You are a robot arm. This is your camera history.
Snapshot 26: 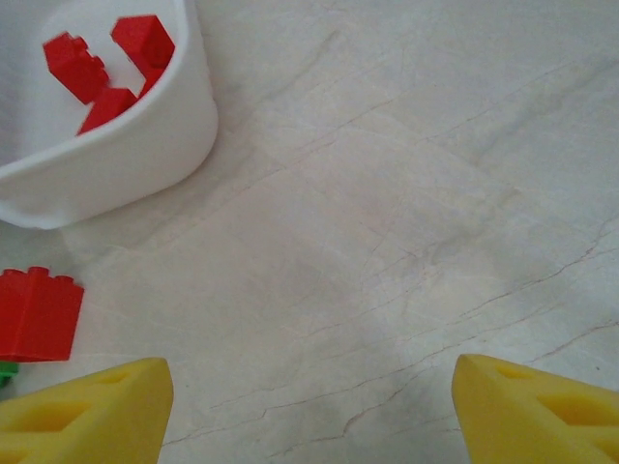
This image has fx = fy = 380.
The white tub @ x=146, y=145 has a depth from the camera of 177 mm.
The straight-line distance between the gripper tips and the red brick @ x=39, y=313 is 156 mm.
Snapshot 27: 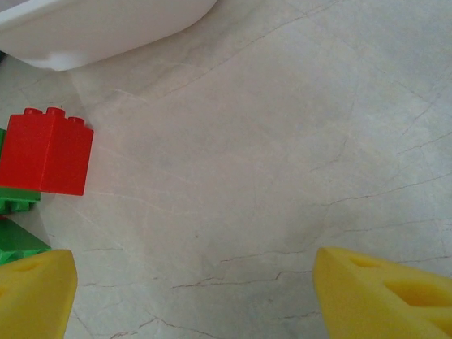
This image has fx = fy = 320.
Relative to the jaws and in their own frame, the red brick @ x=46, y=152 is 71 mm left, 1 mm up and 68 mm forward.
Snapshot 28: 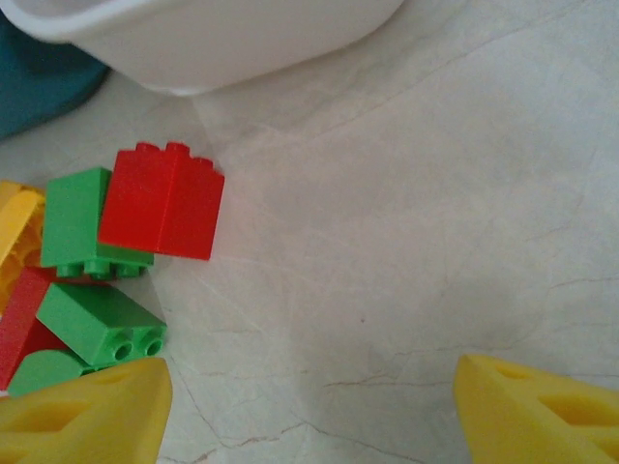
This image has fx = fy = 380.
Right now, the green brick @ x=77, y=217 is 119 mm from the gripper tips.
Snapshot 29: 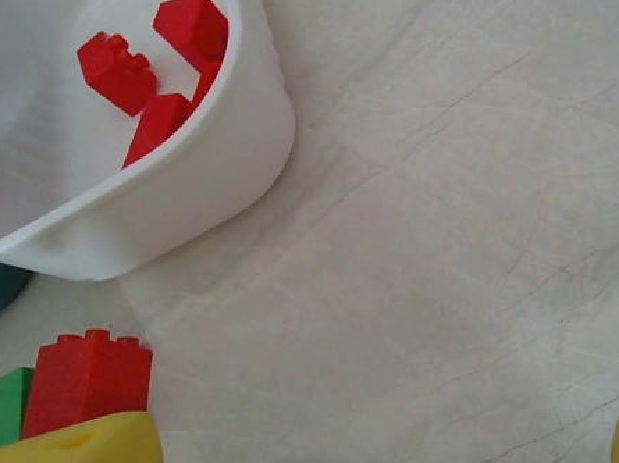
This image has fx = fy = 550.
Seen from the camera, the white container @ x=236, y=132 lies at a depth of 204 mm.
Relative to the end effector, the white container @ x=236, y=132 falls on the left.
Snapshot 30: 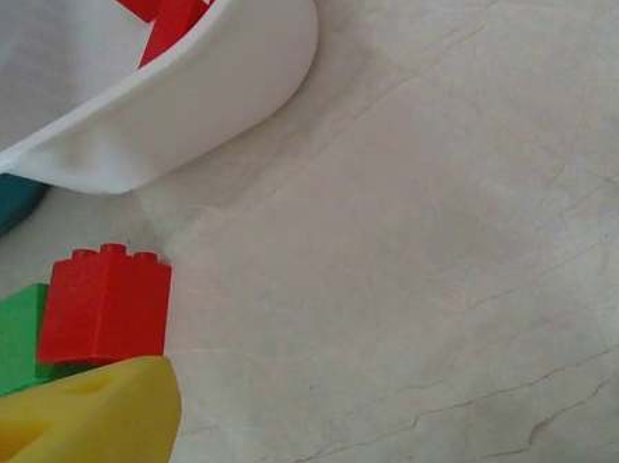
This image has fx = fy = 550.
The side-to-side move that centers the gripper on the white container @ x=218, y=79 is 63 mm left.
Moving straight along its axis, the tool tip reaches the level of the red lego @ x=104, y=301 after 88 mm.
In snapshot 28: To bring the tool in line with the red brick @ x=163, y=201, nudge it left.
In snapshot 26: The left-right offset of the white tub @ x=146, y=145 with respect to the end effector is 76 mm left.
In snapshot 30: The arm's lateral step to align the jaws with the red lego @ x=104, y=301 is 106 mm left.
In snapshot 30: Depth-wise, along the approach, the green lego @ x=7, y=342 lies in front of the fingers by 92 mm.
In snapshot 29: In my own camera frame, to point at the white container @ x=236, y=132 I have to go up.
